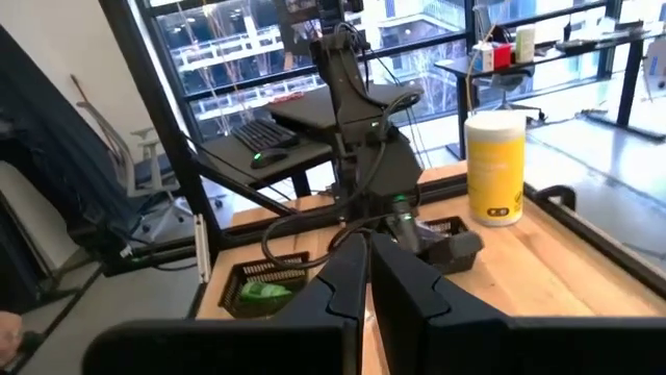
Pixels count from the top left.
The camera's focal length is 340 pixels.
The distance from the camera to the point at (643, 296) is 0.481 m.
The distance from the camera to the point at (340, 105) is 0.460 m.
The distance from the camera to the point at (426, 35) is 3.552 m.
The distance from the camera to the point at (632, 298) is 0.481 m.
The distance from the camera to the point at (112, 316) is 2.022 m.
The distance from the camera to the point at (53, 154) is 2.342 m.
